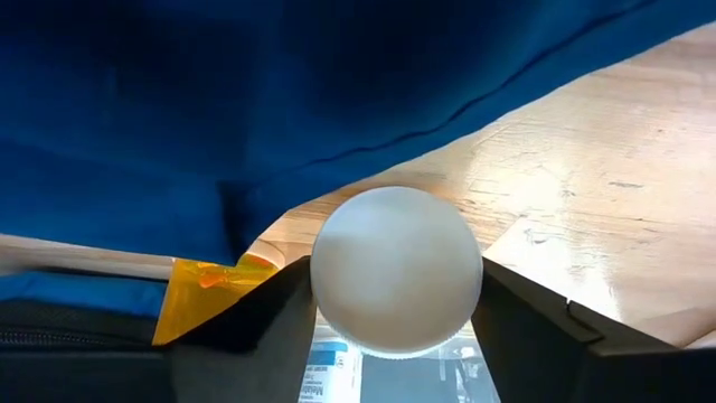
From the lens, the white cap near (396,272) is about 9.1 cm away.
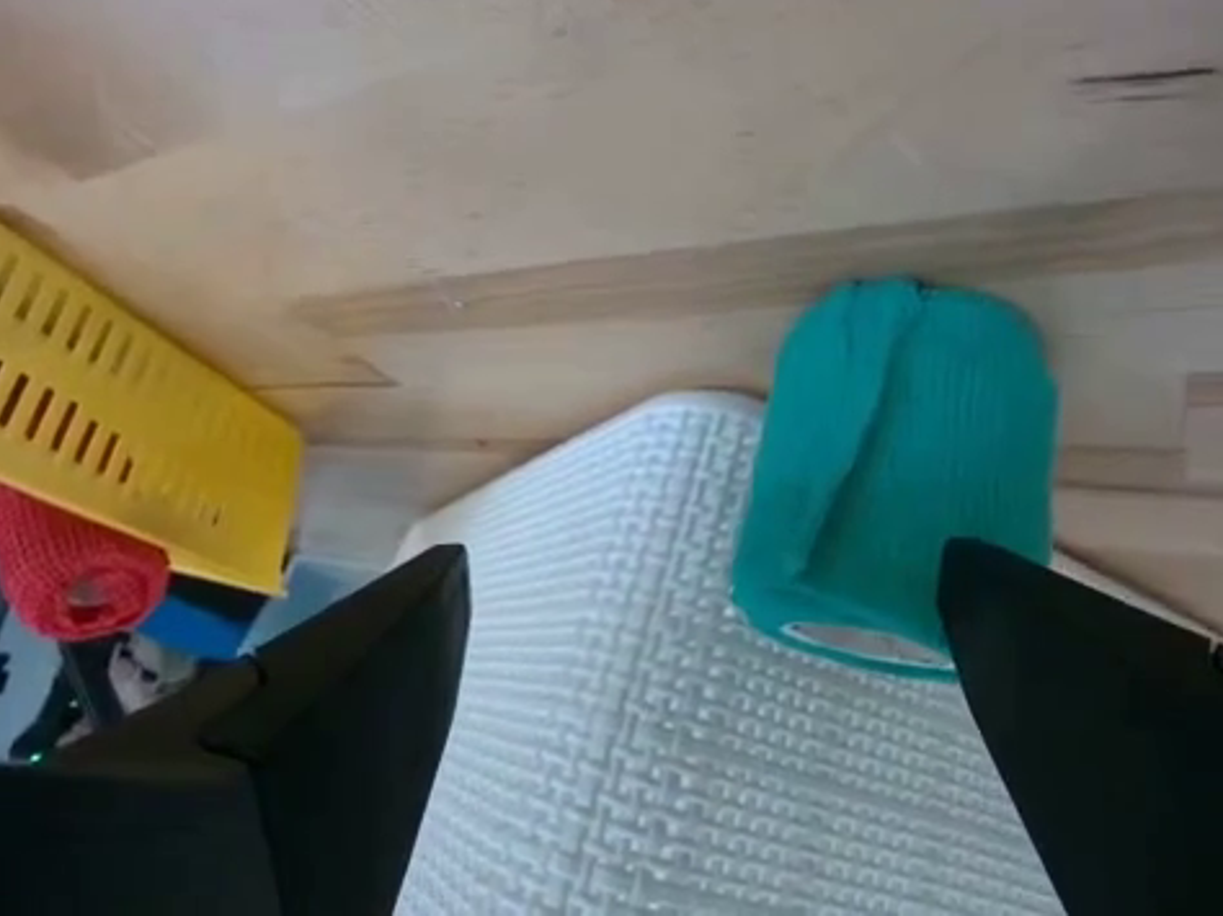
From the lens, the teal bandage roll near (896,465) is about 12.3 cm away.
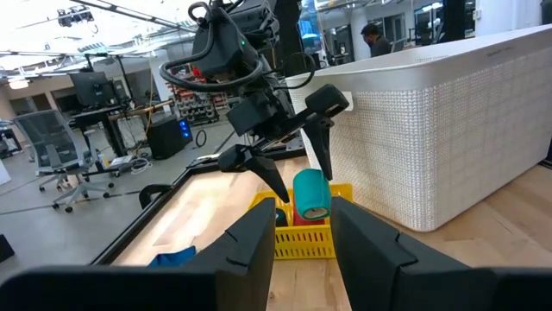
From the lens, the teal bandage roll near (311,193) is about 34.8 cm away.
